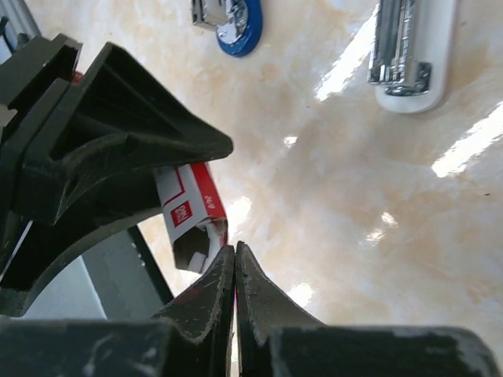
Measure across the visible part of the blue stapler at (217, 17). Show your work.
True span ≈ 4.3 cm
Edges: (192, 17), (262, 17)
Span in the image = 262 - 192 = 70 px
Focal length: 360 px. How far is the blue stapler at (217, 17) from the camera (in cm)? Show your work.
Distance from the camera = focal length · true span / span in the image = 360 · 4.3 / 70 = 22.1 cm
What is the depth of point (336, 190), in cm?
20.4
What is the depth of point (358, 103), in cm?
19.0
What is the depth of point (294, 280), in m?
0.232
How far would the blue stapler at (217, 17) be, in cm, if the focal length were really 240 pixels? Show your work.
Distance from the camera = focal length · true span / span in the image = 240 · 4.3 / 70 = 14.7 cm
